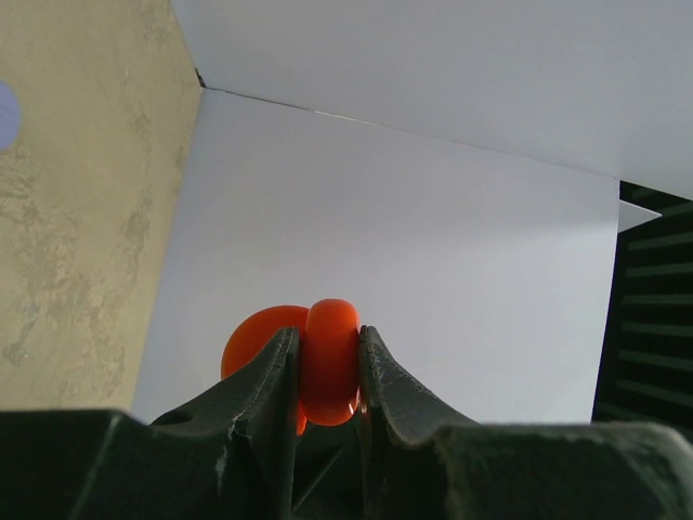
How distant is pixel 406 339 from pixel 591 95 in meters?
0.53

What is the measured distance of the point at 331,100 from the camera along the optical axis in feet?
2.63

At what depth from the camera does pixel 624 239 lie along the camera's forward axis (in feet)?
7.73

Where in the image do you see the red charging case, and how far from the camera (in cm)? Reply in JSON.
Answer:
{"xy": [330, 374], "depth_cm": 13.5}

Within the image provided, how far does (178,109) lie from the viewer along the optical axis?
0.68 m

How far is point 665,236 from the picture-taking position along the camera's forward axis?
6.992ft

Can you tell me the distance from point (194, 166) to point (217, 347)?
1.112 feet

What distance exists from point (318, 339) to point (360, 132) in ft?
2.56

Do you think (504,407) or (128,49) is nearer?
(128,49)

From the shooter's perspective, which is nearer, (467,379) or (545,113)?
(545,113)

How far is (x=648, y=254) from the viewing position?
7.250 ft

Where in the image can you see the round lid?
(251,342)

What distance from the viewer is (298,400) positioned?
0.419ft

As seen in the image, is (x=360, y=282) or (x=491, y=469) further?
(x=360, y=282)

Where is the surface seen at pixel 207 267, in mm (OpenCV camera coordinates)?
(-264, 6, 768)

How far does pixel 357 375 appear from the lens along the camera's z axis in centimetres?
13.9

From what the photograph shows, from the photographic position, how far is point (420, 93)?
737mm

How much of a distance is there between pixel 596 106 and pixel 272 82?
1.856 feet

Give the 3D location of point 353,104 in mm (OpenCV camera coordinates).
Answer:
(3, -304, 805)
